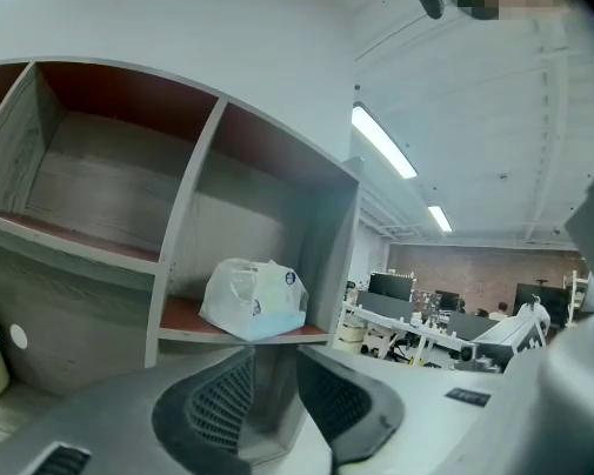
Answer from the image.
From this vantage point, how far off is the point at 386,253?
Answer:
500.4 cm.
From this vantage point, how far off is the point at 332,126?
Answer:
48.0 cm.
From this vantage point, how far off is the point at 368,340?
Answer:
257.6 cm.
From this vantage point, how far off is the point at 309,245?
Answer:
37.0 cm.
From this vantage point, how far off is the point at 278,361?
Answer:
33.5 cm.
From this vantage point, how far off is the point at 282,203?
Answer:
37.3 cm.
